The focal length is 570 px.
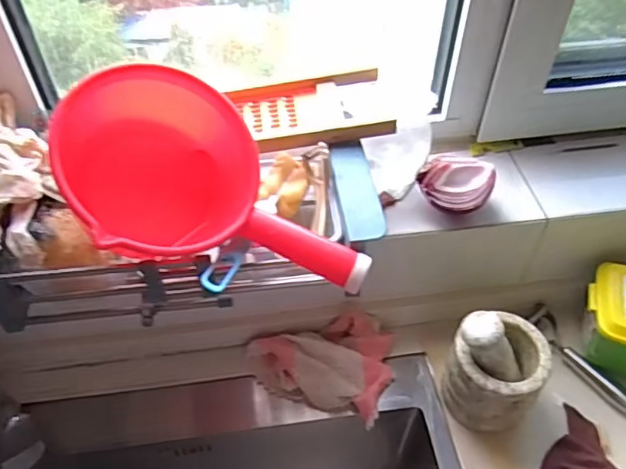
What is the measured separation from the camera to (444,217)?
0.671 m

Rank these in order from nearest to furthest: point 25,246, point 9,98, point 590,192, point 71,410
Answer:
1. point 25,246
2. point 9,98
3. point 590,192
4. point 71,410

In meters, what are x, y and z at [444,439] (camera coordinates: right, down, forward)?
(0.154, 0.239, 0.663)

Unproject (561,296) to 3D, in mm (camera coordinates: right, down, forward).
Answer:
(327, 82, 752)

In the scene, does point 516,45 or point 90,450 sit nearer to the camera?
point 516,45

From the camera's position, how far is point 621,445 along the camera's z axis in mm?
663

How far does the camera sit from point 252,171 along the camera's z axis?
1.687 ft

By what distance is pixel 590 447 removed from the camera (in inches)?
25.47

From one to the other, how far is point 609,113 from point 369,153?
1.010 feet

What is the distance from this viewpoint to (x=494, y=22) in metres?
0.630

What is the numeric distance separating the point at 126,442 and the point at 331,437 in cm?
31.0

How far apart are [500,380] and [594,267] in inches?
8.96

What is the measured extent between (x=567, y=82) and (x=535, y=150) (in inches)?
3.64

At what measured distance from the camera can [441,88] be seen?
27.82 inches

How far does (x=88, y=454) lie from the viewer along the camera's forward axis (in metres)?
0.828

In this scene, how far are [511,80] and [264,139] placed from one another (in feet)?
1.002

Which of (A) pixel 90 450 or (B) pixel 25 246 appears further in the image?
(A) pixel 90 450

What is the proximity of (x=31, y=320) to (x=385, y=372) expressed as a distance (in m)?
0.404

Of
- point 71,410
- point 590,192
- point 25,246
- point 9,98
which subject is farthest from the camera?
point 71,410

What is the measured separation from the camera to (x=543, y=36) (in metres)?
0.637

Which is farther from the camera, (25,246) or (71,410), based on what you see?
(71,410)

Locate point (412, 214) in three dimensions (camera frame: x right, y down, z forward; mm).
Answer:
(118, -23, 677)

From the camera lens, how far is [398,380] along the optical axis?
740 mm
